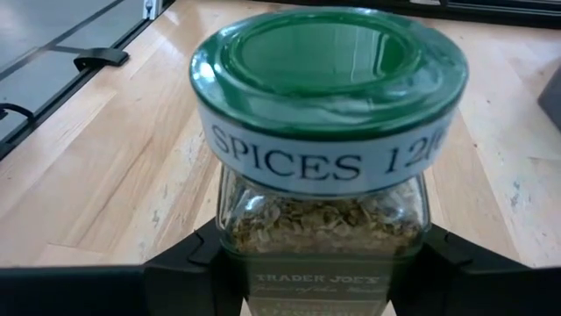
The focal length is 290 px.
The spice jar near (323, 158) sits 2 in from the camera.
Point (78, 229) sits 8 in from the camera.
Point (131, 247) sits 8 in from the camera.
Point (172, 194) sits 9 in from the camera.
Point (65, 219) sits 8 in from the camera.
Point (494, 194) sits 9 in from the camera.
